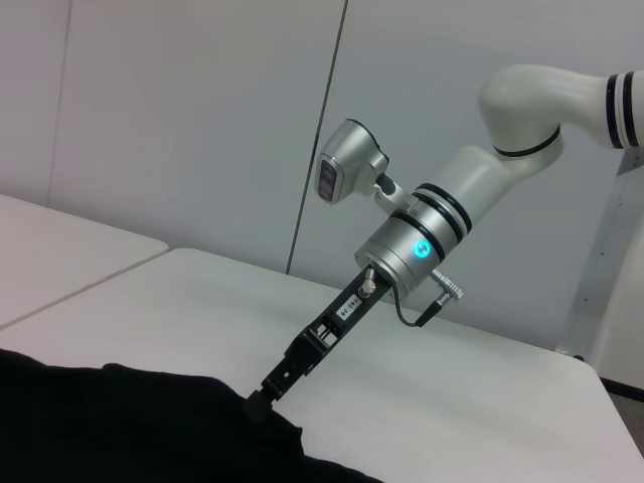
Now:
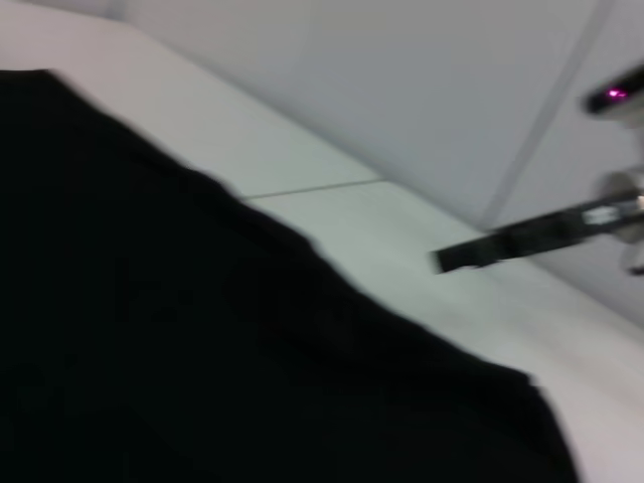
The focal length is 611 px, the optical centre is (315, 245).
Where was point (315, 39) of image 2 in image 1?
[49, 118]
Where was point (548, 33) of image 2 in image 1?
[286, 64]
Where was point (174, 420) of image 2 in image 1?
out of view
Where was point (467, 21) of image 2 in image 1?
[205, 68]
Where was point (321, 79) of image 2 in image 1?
[70, 159]
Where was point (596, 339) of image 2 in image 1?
[418, 352]
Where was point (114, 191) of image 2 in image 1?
out of view
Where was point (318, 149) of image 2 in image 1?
[86, 236]
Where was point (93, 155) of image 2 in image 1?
out of view
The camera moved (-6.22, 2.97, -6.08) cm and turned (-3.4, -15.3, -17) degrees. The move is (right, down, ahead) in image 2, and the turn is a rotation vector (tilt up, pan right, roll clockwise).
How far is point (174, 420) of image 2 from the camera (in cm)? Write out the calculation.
Same point in image 1: out of view, so can't triangulate
Depth by eye: about 32.6 cm
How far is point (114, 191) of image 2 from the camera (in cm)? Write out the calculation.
Same point in image 1: out of view, so can't triangulate
Depth by eye: about 53.7 cm
